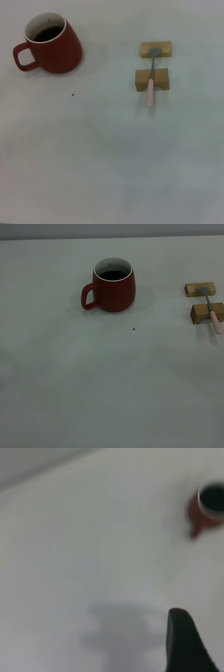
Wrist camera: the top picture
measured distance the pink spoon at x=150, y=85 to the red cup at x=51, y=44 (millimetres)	189
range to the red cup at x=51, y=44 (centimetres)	54
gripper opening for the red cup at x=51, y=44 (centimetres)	11
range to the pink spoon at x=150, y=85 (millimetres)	548
